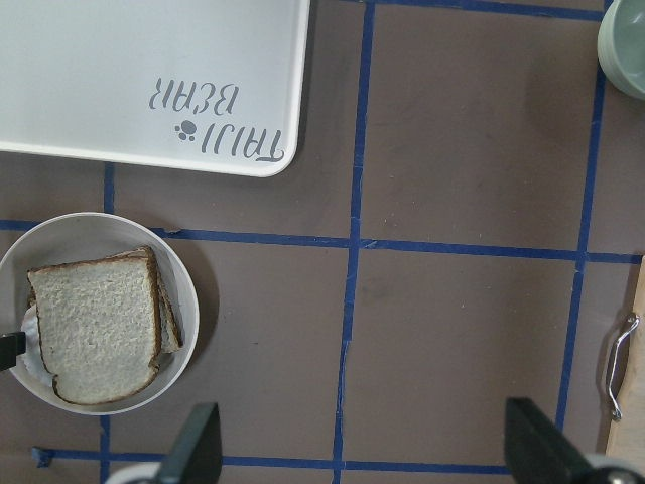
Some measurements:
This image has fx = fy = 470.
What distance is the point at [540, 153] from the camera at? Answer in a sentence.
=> I'd say 47 cm.
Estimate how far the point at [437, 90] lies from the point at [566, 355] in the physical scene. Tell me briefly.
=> Close to 31 cm.
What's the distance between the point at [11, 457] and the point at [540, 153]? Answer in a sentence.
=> It's about 63 cm.
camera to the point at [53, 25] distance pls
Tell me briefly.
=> Roughly 44 cm from the viewpoint.
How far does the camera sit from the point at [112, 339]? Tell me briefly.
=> Somewhere near 45 cm.
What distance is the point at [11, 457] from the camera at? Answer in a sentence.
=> I'd say 49 cm.
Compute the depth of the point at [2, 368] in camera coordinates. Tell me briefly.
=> Approximately 39 cm.
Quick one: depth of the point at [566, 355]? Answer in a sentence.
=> It's about 50 cm away.
